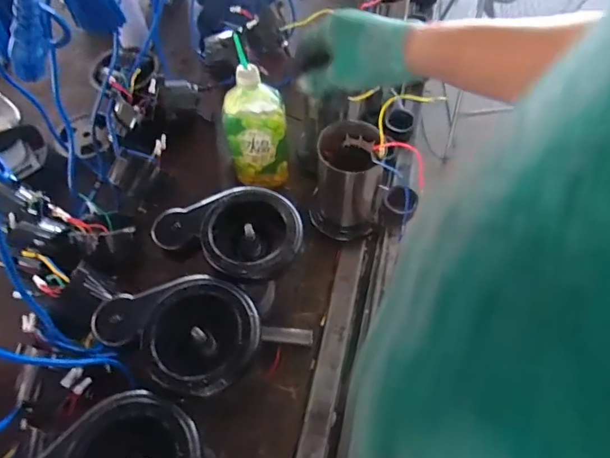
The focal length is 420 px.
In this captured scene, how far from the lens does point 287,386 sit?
0.570m

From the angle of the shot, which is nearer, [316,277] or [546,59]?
[546,59]

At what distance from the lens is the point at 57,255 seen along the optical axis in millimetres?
597

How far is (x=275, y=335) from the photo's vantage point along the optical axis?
0.583 m

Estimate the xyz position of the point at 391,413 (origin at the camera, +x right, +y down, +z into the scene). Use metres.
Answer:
(0.114, 0.246, 0.562)

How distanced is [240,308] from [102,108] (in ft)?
1.862

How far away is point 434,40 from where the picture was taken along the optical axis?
38.5 centimetres

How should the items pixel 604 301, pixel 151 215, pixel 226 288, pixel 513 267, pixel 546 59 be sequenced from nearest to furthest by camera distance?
pixel 546 59, pixel 226 288, pixel 604 301, pixel 513 267, pixel 151 215

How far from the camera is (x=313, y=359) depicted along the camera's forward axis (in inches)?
23.22

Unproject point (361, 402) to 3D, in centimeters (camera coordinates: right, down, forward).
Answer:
(7.6, 23.1, 56.4)

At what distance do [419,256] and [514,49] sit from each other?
0.339 metres

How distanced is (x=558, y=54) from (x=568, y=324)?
366mm

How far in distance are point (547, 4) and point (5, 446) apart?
6.352 feet

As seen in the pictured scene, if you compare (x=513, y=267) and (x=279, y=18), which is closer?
(x=513, y=267)

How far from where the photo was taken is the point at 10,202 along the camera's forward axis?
2.081 feet

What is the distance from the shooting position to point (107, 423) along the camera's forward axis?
0.387 m

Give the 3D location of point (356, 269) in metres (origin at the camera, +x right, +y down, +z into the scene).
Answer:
(0.079, 0.062, 0.648)

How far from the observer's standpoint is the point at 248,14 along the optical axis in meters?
0.834

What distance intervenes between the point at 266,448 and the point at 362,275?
27.0 cm

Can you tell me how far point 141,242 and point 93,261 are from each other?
0.087 metres

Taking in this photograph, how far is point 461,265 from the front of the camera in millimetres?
632

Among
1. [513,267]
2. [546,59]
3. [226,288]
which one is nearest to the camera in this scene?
[546,59]

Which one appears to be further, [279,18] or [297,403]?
[279,18]
